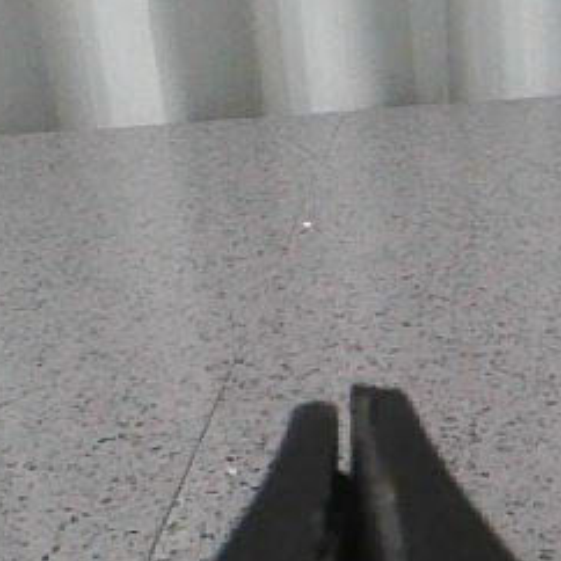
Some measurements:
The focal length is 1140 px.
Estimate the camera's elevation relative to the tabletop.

The camera is 180 millimeters above the tabletop.

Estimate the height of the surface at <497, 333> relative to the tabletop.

Relative to the tabletop, the height of the surface at <497, 333> is 0 millimeters.

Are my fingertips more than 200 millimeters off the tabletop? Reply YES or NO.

NO

